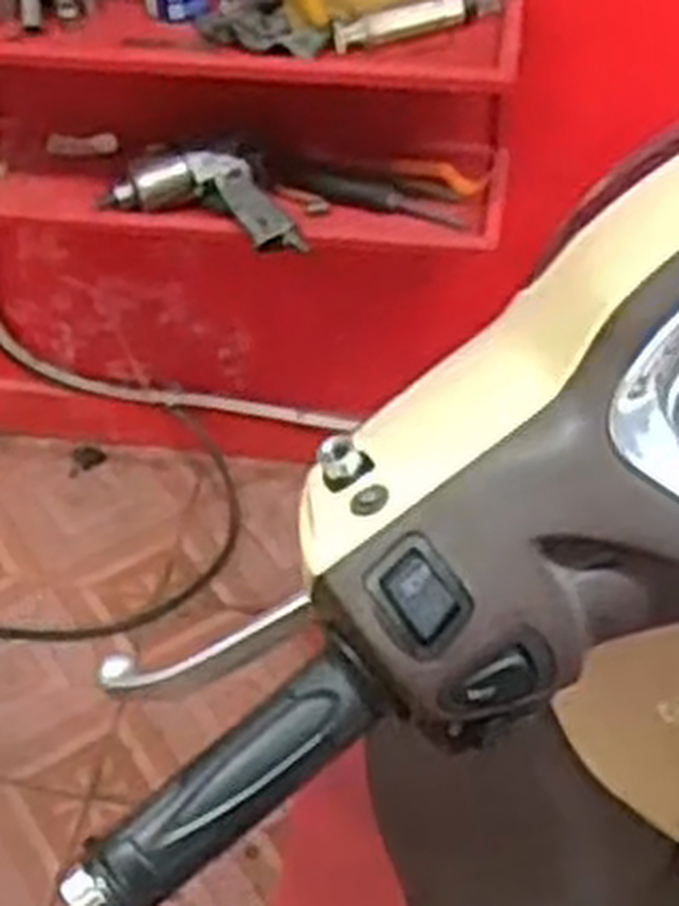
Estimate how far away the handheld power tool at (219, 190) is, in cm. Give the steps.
Opposite edges: (106, 192), (307, 249)
Real size parallel to the image plane ~ 22.2 cm
Size in pixels = sqrt((307 - 106)**2 + (249 - 192)**2) = 209 px
Focal length ~ 1410 px
Distance = focal length * real size / size in pixels = 1410 * 22.2 / 209 = 149.8 cm
